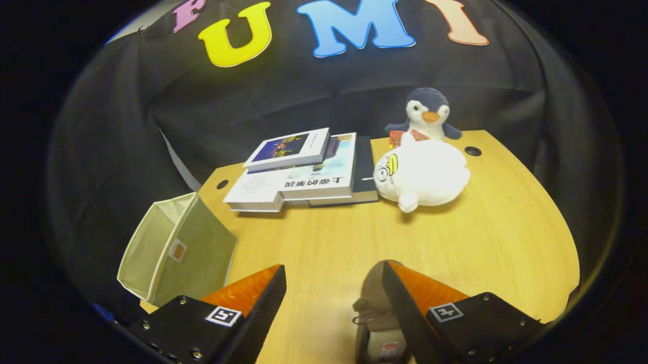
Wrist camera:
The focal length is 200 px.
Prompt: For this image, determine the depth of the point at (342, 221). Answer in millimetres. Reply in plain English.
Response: The camera sees the point at (342, 221) at a depth of 400 millimetres.

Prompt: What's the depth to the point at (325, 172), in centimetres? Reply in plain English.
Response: The distance from the camera to the point at (325, 172) is 44.6 centimetres.

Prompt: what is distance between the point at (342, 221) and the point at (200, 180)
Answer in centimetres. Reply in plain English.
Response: A string stretched from the point at (342, 221) to the point at (200, 180) would measure 99.7 centimetres.

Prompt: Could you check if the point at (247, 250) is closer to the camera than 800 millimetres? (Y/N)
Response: Y

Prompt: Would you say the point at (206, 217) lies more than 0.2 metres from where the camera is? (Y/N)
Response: Y

